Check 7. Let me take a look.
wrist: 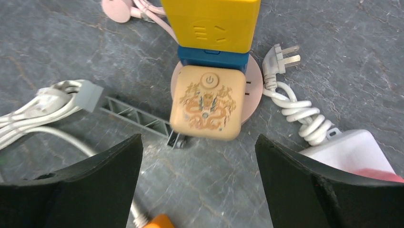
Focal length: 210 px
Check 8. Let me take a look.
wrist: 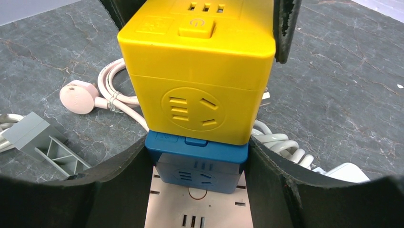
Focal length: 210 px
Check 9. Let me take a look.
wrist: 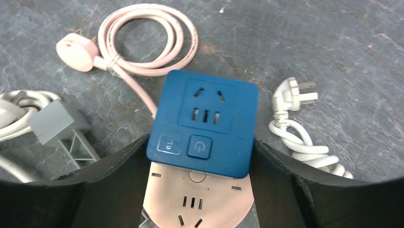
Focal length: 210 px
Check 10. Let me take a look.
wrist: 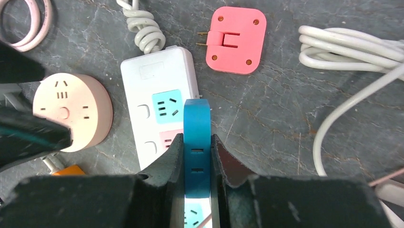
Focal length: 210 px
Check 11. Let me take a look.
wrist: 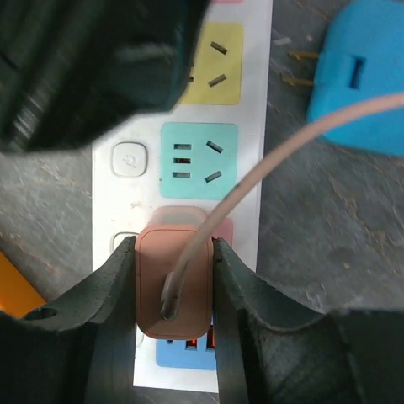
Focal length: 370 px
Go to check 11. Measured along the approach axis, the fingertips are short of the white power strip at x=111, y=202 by 0.025 m.
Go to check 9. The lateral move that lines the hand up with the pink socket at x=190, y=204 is 0.006 m left.
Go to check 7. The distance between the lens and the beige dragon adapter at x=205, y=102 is 0.162 m.
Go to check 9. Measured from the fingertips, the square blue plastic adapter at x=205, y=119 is 0.031 m away.
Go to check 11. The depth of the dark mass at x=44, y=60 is 0.060 m.
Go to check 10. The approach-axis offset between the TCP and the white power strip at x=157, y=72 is 0.093 m.
